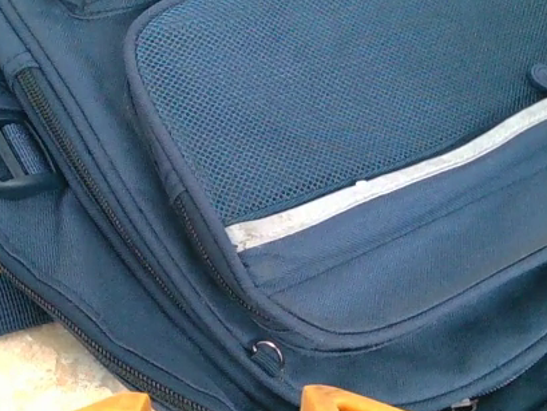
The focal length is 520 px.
Query: What is the distance between the spot at pixel [19, 272] and the spot at pixel [153, 137], measured point to point in cm?
Result: 6.6 centimetres
Query: What is the distance between the spot at pixel [88, 204] and the spot at pixel [479, 205], measured point to point in cm?
Result: 15.2 centimetres
Query: What is the distance between the spot at pixel [313, 379] and the spot at pixel [510, 74], measured point to point in cm?
Result: 17.8 centimetres
Query: Can you tell how far the spot at pixel [153, 137] is from the camera in cm?
Result: 18.0 centimetres
Query: Tell me the distance from the viewpoint to the spot at pixel [510, 74]. In cm, please.
Result: 26.3 centimetres
Query: Does the spot at pixel [19, 272] lie beyond 35 centimetres of the camera? Yes or no?
Result: no
